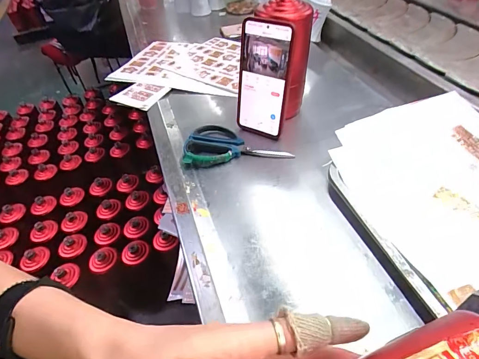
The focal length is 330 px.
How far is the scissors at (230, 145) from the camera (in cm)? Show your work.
Opposite edges: (184, 165), (291, 154)
Physical span across the line of sight ≈ 16.6 cm
Span in pixels = √((291 - 184)² + (165 - 154)²) = 108 px
Depth = focal length × physical span / span in pixels = 330 × 16.6 / 108 = 50.7 cm
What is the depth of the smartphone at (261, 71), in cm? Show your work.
Opposite edges: (269, 19), (256, 133)
Physical span across the line of sight ≈ 17.4 cm
Span in pixels = √((269 - 256)² + (133 - 19)²) = 115 px
Depth = focal length × physical span / span in pixels = 330 × 17.4 / 115 = 49.9 cm
